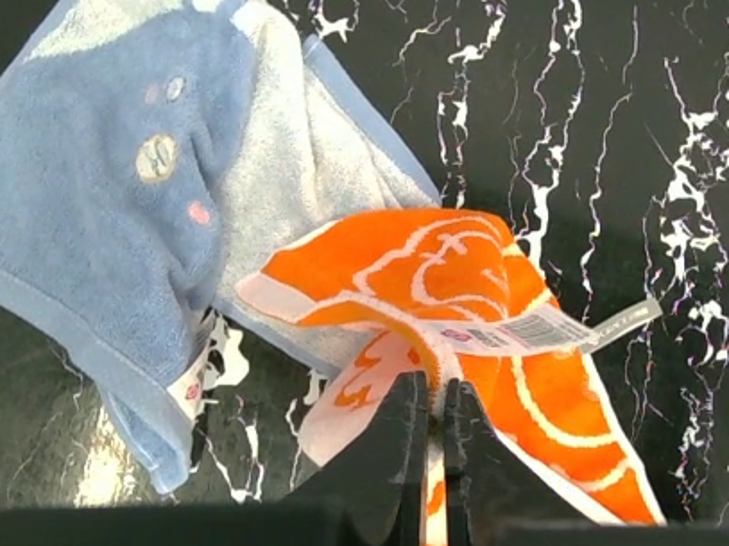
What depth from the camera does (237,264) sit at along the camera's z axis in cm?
39.1

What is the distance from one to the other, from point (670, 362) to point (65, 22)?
39.9cm

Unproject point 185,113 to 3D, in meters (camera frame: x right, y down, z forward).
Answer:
(-0.087, -0.079, 0.362)

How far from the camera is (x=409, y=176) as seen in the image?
409mm

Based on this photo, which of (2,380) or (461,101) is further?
(461,101)

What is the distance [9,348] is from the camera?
37.4cm

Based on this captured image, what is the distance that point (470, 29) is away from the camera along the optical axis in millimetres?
431

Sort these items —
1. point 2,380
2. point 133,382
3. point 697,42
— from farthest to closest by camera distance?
point 697,42
point 2,380
point 133,382

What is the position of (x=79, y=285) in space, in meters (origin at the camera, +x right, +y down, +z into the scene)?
(-0.140, 0.007, 0.363)

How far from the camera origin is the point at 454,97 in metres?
0.42

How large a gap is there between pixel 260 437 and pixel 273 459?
0.01m

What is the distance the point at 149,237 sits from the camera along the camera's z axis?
34.8cm

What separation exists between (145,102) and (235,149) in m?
0.05

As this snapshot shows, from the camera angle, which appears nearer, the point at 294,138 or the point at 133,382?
the point at 133,382

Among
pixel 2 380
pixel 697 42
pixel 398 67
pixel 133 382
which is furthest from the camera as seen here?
pixel 697 42

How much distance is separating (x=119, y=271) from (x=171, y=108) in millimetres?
86

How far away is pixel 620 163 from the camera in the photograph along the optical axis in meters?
0.43

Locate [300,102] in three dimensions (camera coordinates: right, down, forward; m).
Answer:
(-0.033, -0.089, 0.377)

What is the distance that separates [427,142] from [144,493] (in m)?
0.25

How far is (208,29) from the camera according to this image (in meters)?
0.37

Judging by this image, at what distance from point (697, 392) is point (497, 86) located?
233mm

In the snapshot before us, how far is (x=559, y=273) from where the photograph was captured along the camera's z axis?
421mm

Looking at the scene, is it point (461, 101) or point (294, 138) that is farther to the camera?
point (461, 101)
